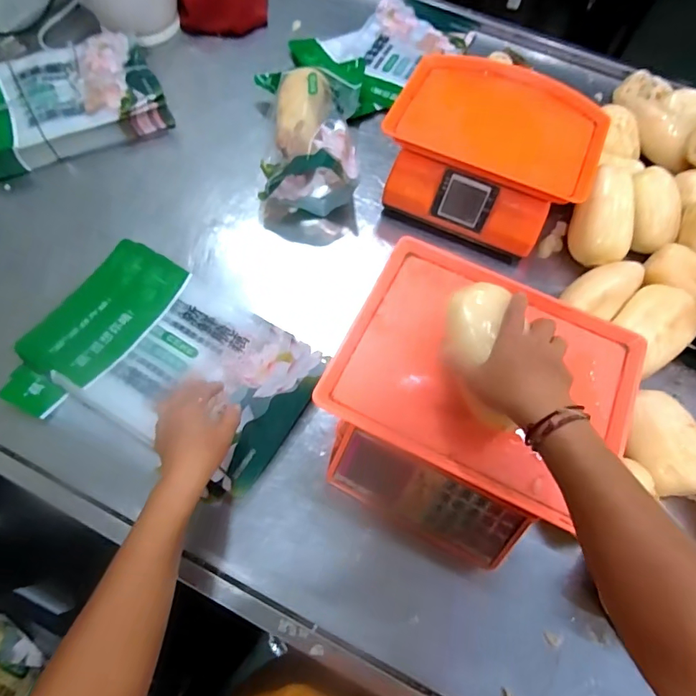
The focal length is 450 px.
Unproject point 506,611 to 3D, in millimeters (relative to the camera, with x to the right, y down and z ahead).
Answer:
(173, 288, 495)

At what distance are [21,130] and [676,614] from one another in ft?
3.063

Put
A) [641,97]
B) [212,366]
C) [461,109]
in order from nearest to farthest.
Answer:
[212,366] → [461,109] → [641,97]

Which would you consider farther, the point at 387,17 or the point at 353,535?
the point at 387,17

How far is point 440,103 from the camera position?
63.5cm

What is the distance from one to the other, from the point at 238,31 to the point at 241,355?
0.667 metres

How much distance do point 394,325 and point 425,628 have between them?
325 mm

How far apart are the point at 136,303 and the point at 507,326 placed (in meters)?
0.464

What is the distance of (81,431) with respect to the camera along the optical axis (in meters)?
0.542

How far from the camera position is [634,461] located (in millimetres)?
506

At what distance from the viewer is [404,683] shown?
441 mm

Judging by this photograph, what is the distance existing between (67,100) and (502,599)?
3.042 ft

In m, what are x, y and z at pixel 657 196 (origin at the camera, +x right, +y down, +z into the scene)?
(0.437, -0.213, 0.640)

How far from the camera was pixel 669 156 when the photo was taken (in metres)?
0.715

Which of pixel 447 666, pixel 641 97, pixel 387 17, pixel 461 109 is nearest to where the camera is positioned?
pixel 447 666

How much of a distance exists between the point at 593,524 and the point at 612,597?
0.043 meters

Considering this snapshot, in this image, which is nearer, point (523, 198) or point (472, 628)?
point (472, 628)

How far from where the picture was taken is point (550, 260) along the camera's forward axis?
69.7cm

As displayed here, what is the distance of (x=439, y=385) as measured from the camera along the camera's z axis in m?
0.459

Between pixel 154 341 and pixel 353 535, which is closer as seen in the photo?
pixel 353 535

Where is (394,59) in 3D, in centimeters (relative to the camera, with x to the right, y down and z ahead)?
(8.6, -52.8, 83.0)

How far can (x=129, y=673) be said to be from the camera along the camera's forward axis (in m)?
0.320

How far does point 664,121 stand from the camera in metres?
0.721
